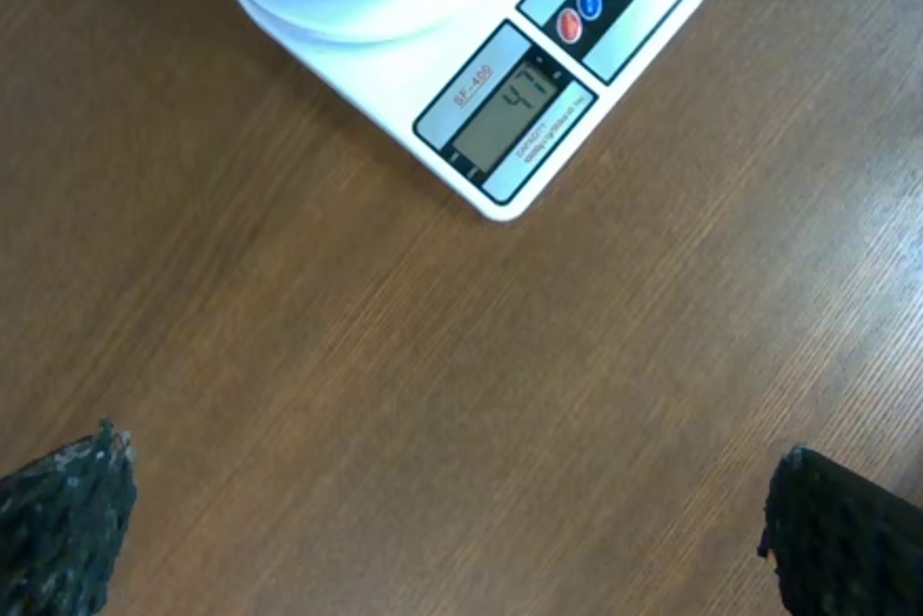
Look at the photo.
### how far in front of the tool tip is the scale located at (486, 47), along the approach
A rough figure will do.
The forward offset of the scale located at (486, 47) from the gripper's fingertips along the gripper's pointing direction is 10 inches.

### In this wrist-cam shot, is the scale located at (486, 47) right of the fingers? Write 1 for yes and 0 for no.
1

